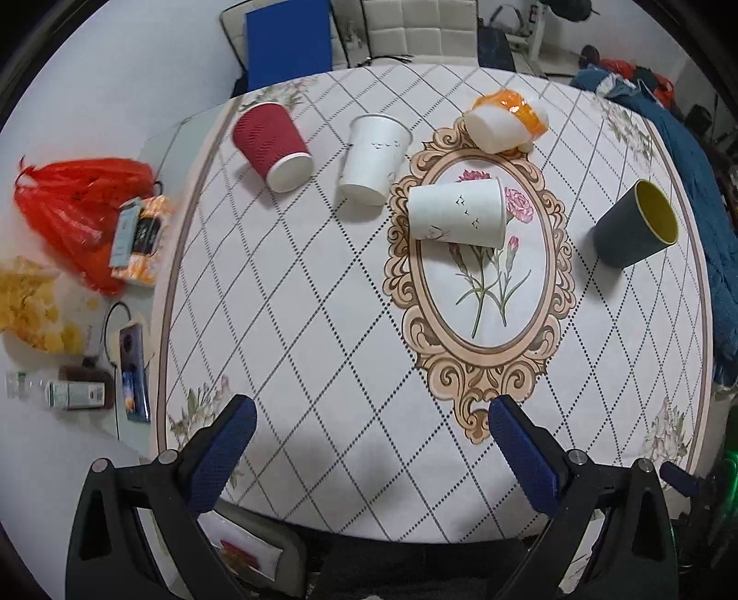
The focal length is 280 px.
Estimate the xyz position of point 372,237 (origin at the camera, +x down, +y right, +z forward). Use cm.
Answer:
(-8.3, 0.2, 29.9)

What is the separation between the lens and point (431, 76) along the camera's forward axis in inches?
12.97

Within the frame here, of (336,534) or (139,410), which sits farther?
(139,410)

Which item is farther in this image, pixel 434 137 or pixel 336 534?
pixel 434 137

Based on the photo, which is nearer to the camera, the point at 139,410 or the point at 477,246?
the point at 477,246

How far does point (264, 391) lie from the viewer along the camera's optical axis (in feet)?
0.961

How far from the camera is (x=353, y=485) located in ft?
0.857

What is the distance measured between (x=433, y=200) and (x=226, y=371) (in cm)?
29.6

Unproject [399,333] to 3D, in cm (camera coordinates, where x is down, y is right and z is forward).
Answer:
(2.0, 2.8, 28.0)

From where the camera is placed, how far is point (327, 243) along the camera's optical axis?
307 millimetres

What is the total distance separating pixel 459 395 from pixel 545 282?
6.00 inches

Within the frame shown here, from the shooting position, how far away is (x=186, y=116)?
1.867ft

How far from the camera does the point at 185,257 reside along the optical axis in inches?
13.57

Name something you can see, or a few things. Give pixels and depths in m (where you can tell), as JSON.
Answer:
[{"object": "boxes", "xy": [138, 237], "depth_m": 0.307}, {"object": "small bottle", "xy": [76, 394]}, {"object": "white cup", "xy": [456, 210], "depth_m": 0.228}]

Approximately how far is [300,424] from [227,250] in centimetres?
23.7

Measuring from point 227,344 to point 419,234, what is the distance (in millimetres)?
252

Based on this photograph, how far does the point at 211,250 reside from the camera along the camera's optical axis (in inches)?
13.23

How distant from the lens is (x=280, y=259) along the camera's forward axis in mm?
314
